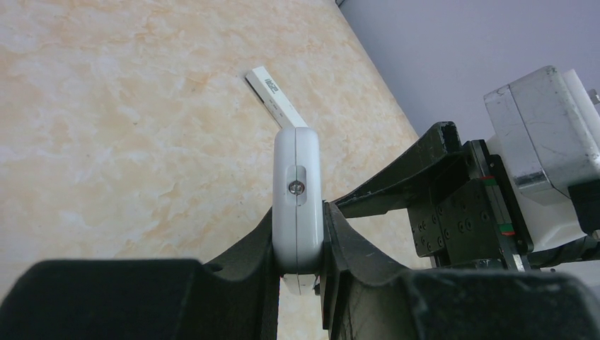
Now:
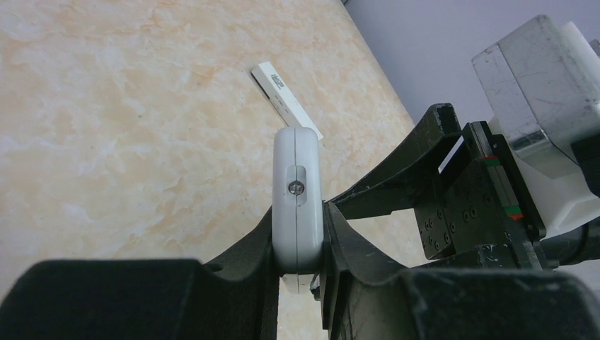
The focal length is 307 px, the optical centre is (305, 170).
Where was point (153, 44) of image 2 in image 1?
[147, 52]
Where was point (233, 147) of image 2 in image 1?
[227, 152]
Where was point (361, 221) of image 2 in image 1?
[358, 220]
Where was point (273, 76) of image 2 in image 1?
[267, 80]
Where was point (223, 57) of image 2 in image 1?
[218, 63]
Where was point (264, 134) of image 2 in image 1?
[259, 138]
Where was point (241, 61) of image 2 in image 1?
[235, 67]
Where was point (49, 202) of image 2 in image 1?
[46, 210]
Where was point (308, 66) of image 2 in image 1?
[303, 69]
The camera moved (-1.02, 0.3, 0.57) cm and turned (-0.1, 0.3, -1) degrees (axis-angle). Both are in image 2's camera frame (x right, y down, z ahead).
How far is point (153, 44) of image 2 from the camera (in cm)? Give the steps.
In image 1: (147, 52)
Lens distortion: small
With the camera's turn undone = (147, 52) rotated by (0.1, -0.3, 1) degrees = (147, 48)
Parallax in x = 147 - 153 = -6 px, too small to triangulate
Depth by eye: about 40.0 cm
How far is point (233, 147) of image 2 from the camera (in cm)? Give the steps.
In image 1: (227, 152)
Lens distortion: small
With the camera's turn undone = (227, 152) rotated by (0.1, -0.3, 1) degrees = (226, 150)
Parallax in x = 226 - 233 = -7 px, too small to triangulate
Depth by eye: about 40.8 cm
